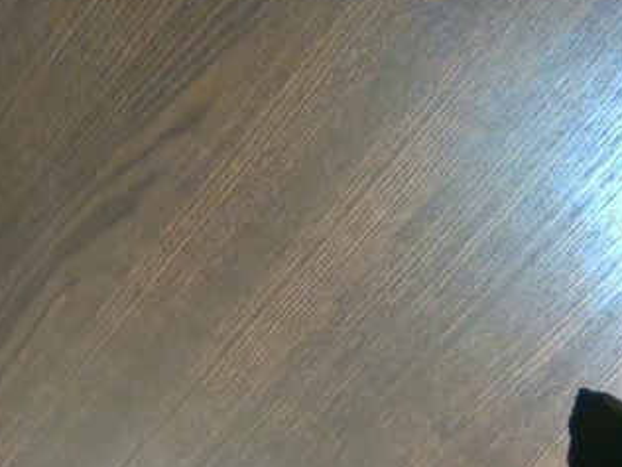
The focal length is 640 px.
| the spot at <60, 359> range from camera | 29 cm |
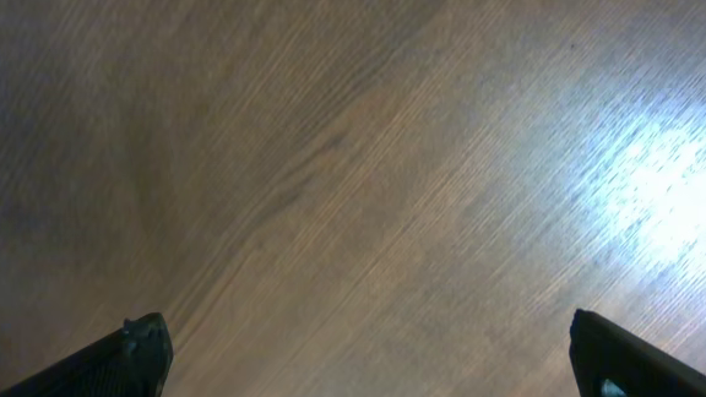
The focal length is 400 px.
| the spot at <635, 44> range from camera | 25 cm |
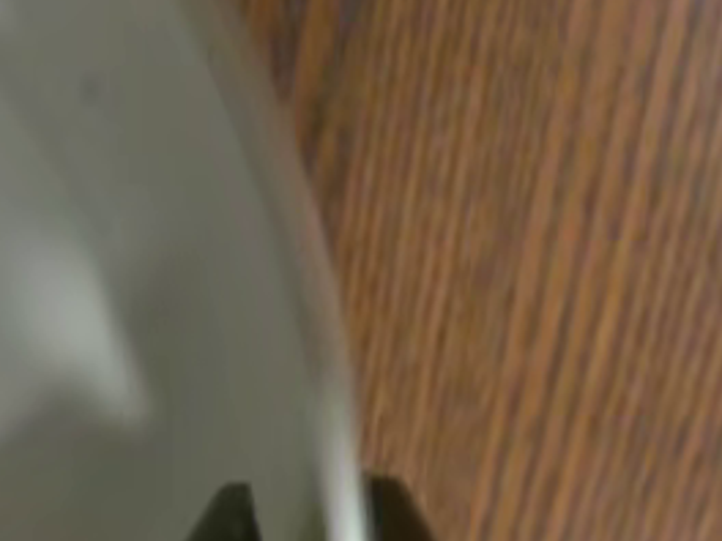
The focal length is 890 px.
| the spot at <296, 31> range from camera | 10 cm |
